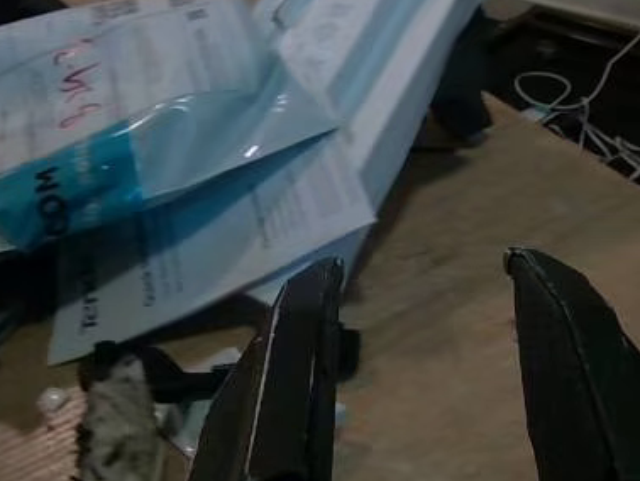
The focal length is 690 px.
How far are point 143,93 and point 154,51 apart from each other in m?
0.026

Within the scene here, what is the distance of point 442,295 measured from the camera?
278 mm

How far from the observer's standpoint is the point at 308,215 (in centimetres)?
26.5

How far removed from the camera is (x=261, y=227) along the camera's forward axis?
0.896ft

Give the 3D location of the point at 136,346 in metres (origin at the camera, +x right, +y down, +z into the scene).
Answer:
(-0.070, 0.040, 0.274)

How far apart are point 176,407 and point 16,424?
2.42 inches

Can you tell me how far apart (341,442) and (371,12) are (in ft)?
0.618

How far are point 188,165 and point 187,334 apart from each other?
0.216 ft

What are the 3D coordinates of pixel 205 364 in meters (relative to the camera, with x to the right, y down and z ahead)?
(-0.042, 0.046, 0.264)

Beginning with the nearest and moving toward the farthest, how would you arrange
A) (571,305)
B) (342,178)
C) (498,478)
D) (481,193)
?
1. (571,305)
2. (498,478)
3. (342,178)
4. (481,193)

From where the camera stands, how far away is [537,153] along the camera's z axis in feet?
1.132

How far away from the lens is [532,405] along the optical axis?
0.097 metres

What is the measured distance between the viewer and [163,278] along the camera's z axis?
0.928 feet

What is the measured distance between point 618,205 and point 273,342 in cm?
26.4

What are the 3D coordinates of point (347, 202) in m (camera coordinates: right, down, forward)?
(0.010, -0.014, 0.261)

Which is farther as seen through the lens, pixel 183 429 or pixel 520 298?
pixel 183 429

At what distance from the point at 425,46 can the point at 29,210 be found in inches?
6.65

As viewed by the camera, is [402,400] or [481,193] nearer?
[402,400]

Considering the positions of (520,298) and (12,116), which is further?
(12,116)

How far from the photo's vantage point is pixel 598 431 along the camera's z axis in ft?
0.231

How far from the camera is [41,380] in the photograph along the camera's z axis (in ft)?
0.893

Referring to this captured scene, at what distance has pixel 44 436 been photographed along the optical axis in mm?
252

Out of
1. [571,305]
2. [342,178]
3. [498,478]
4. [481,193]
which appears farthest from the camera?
[481,193]
